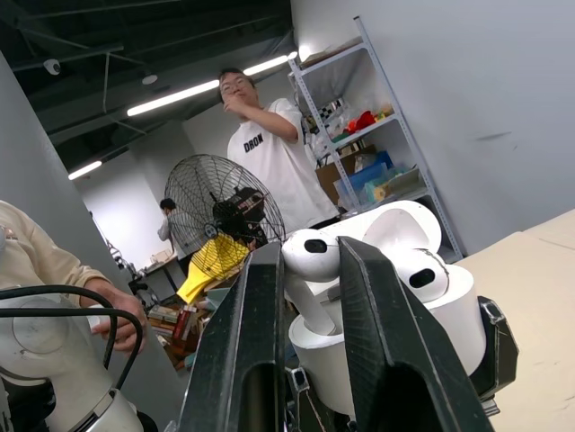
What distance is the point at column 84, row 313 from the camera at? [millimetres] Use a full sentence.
The z-distance from the camera to the point at column 84, row 313 is 286 millimetres.
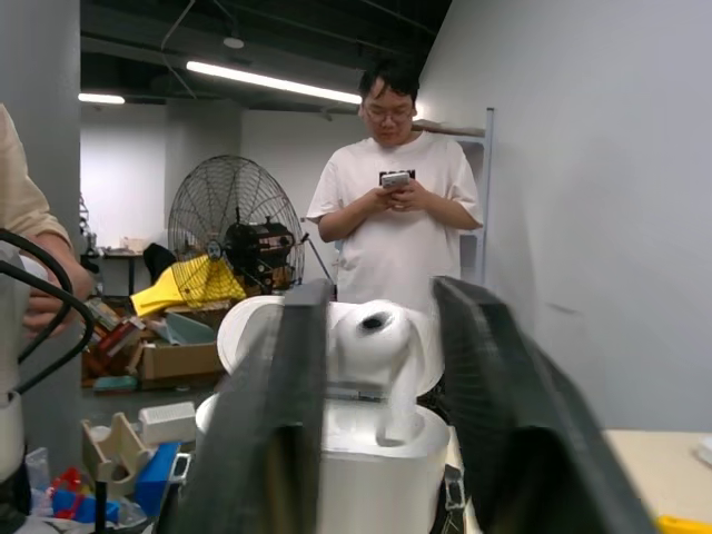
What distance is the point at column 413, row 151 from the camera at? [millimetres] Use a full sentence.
The z-distance from the camera to the point at column 413, row 151 is 1279 millimetres.
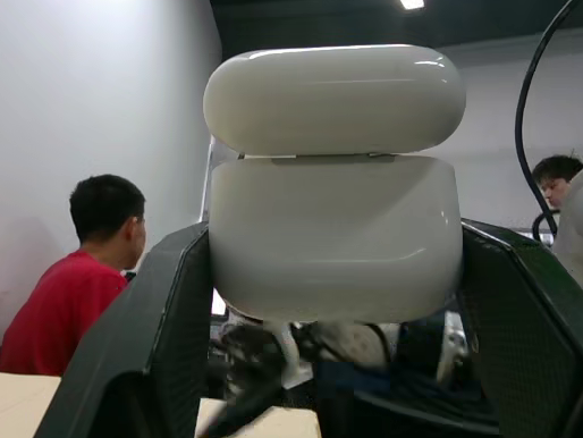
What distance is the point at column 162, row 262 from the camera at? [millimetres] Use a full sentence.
The z-distance from the camera to the point at column 162, row 262 is 77 millimetres.
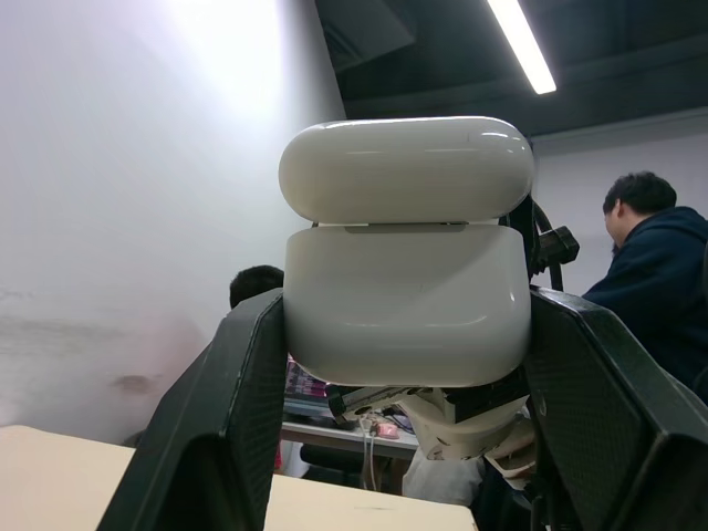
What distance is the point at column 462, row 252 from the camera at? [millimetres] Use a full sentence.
The z-distance from the camera to the point at column 462, row 252 is 91 millimetres.
